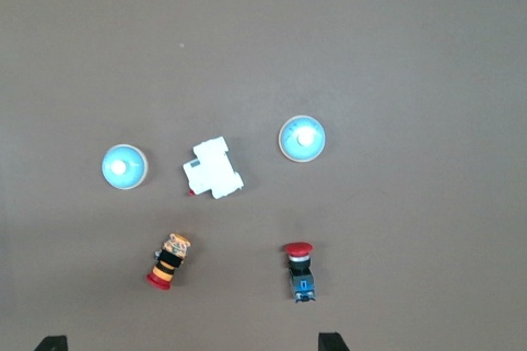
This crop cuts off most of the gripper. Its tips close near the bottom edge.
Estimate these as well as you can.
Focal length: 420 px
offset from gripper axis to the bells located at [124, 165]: 11.7 cm left, 4.1 cm up
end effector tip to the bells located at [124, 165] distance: 43.9 cm
